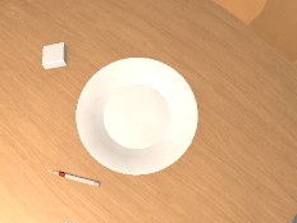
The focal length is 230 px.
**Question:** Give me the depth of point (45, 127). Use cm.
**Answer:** 41.5 cm from the camera.

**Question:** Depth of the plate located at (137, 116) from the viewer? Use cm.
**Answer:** The camera is 42.2 cm from the plate located at (137, 116).

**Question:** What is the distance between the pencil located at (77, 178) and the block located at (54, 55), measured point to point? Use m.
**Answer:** Around 0.243 m.

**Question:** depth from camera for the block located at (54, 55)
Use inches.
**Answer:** About 17.0 in from the camera.

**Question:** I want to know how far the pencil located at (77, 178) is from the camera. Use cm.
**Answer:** Estimated at 38.2 cm.

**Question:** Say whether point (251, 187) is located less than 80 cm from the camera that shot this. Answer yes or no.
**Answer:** Yes

